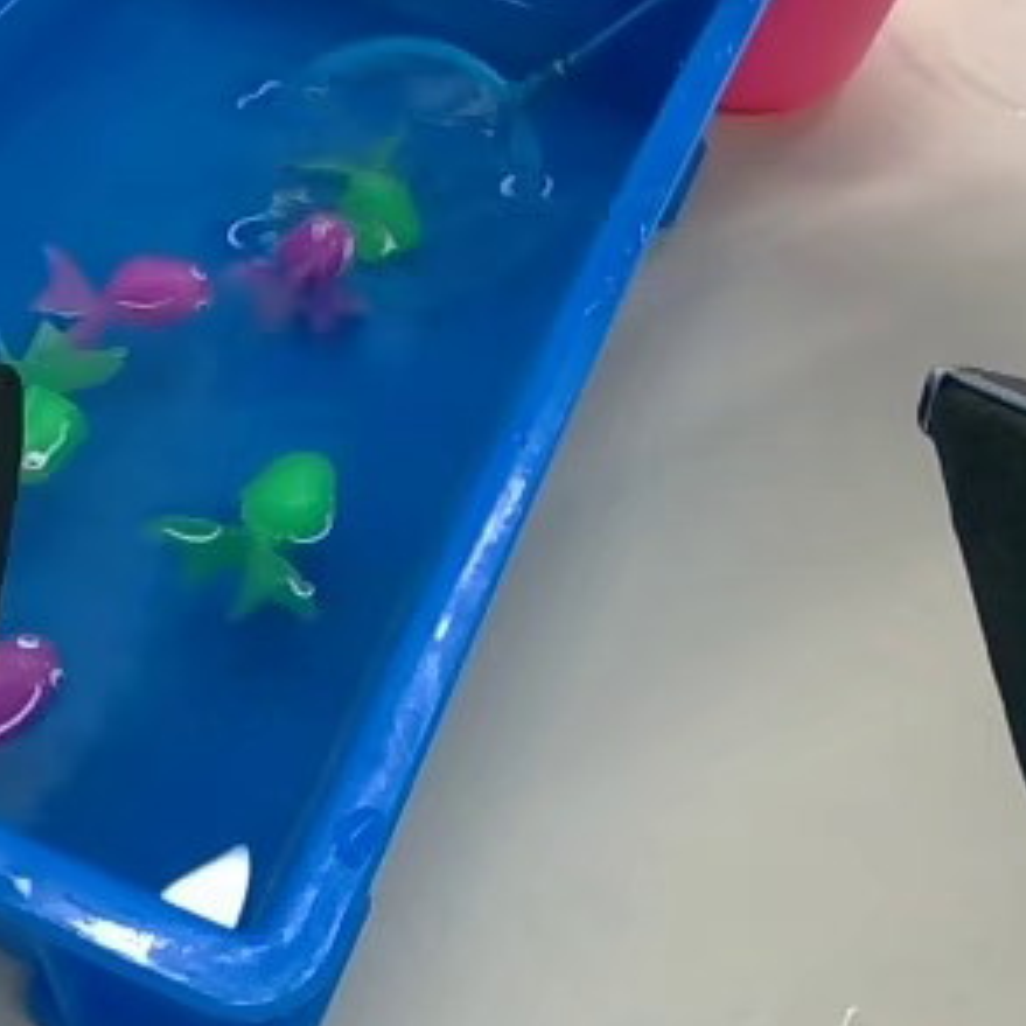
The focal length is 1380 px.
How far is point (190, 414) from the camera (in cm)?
29.6
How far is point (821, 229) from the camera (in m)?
0.394
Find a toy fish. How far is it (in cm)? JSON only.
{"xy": [288, 505], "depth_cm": 27.5}
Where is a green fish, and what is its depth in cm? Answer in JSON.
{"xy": [57, 365], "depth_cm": 29.9}
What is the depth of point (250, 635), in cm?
26.5
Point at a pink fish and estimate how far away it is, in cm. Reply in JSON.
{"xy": [155, 288], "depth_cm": 31.9}
